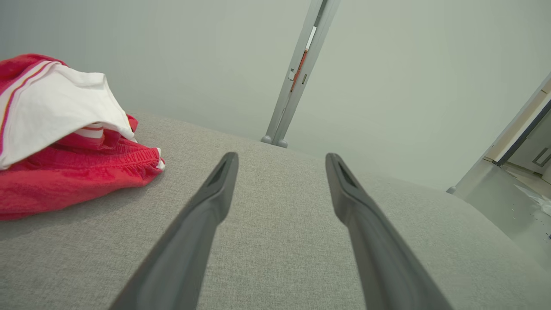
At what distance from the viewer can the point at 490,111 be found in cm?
83.9

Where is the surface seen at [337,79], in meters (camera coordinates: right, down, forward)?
(0.214, -0.239, 0.723)

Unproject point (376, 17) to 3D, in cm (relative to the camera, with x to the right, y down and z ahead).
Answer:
(31.2, -40.4, 63.6)

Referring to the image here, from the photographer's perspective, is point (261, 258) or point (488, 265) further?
point (488, 265)

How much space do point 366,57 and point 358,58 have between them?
0.092 ft

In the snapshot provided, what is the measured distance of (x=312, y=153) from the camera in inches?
34.25

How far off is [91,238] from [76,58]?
2.308 ft

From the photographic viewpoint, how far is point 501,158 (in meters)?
3.281

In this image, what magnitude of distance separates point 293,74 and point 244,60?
0.547 ft

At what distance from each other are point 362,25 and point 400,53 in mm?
172

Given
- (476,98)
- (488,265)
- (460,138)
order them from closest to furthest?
1. (488,265)
2. (476,98)
3. (460,138)

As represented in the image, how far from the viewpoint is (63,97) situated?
0.211m

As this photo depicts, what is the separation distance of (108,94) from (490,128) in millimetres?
1316

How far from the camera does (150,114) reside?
1.425 feet

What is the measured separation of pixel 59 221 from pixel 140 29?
0.606m

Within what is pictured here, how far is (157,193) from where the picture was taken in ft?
0.846

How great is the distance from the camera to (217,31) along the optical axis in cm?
61.8

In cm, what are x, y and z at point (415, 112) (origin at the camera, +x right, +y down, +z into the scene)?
(54.9, -14.0, 81.3)

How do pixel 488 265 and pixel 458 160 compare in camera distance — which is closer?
pixel 488 265

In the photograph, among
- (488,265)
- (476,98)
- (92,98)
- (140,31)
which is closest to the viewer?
(92,98)

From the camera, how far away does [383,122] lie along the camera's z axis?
0.825m

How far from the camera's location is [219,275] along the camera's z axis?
0.204 metres

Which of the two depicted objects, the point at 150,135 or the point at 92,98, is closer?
the point at 92,98
